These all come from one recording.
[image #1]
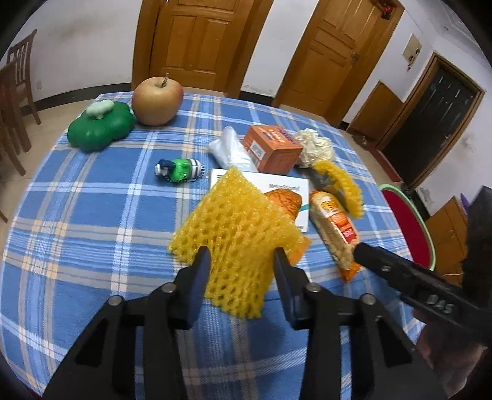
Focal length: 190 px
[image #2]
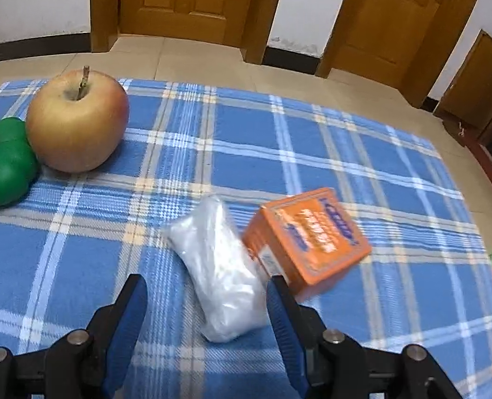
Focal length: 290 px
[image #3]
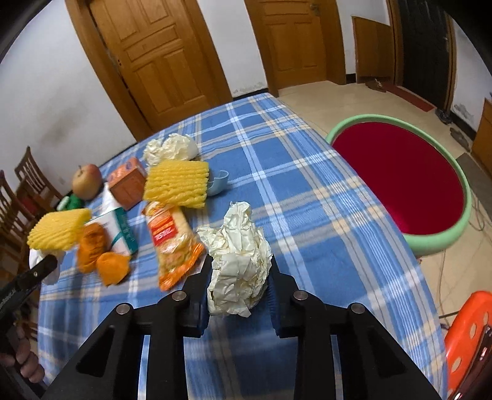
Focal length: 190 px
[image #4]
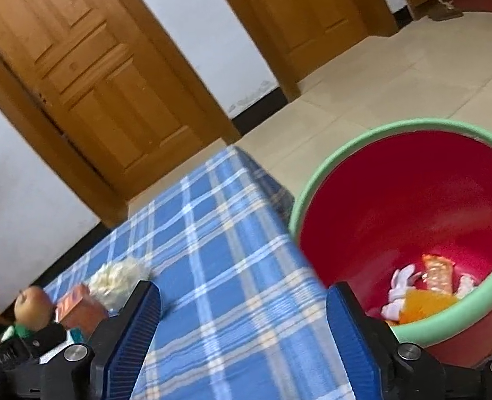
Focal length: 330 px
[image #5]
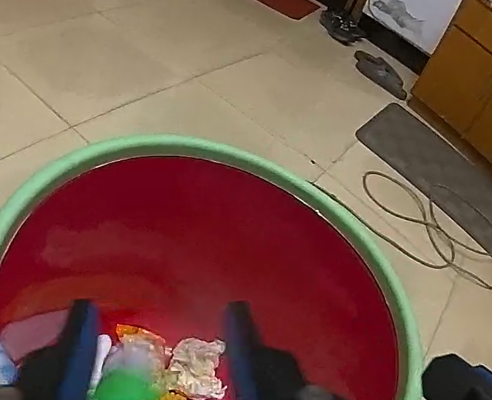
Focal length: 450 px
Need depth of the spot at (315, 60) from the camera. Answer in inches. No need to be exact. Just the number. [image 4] 79
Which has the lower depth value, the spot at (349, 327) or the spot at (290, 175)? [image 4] spot at (349, 327)
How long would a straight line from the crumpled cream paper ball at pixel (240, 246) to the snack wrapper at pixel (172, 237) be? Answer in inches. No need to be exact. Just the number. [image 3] 3
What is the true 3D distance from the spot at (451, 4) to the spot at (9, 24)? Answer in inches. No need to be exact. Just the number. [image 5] 78
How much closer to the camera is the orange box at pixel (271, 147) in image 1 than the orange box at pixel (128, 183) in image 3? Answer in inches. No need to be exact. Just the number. 1
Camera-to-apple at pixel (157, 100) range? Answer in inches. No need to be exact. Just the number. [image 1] 7
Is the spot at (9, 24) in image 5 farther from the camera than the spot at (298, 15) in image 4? no
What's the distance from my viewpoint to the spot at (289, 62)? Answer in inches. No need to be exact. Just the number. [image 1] 51
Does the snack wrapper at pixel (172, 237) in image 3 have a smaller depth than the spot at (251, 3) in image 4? yes
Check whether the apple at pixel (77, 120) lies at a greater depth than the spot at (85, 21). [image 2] no
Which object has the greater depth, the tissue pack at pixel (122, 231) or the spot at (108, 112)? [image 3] spot at (108, 112)
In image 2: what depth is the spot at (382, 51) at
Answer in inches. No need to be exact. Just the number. 68
